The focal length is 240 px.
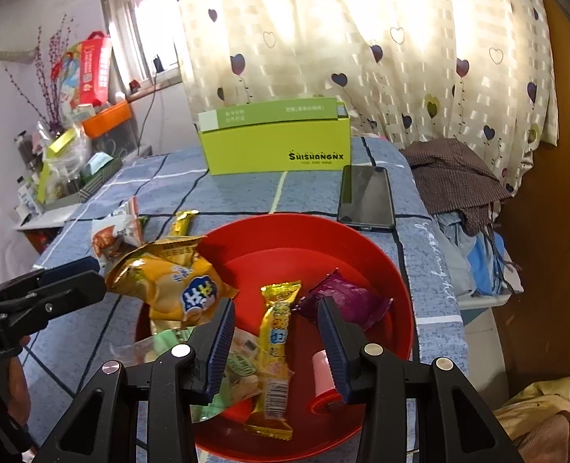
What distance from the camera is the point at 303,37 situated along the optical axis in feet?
1.745

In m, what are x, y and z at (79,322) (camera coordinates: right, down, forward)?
(-0.275, 0.121, 0.224)

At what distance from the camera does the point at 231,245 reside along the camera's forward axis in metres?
0.260

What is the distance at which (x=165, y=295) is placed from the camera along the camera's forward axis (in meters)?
0.155

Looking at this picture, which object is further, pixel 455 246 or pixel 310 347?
pixel 455 246

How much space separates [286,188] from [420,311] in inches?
10.52

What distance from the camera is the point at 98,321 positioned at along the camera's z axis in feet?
0.740

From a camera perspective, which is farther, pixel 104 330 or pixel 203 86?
pixel 203 86

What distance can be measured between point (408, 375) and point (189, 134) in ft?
3.065

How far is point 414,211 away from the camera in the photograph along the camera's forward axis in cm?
30.4

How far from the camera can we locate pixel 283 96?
62.2 centimetres

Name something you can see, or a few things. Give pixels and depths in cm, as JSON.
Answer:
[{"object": "lime-green box", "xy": [276, 145], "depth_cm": 40.2}, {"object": "red bowl", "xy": [308, 222], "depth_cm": 24.2}, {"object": "purple packet", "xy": [344, 297], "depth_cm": 17.7}, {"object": "yellow bar", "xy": [276, 339], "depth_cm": 17.0}, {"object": "dark phone", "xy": [366, 196], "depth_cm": 33.3}, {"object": "yellow snack bag", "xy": [173, 283], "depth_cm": 15.9}]

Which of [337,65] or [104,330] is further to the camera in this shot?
[337,65]

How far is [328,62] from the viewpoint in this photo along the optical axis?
0.546m

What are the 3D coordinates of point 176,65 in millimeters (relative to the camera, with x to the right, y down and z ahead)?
(-382, -605, 666)

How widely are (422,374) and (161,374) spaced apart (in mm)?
86

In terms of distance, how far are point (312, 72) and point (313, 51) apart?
0.067 meters

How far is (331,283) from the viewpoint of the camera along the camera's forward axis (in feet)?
0.636
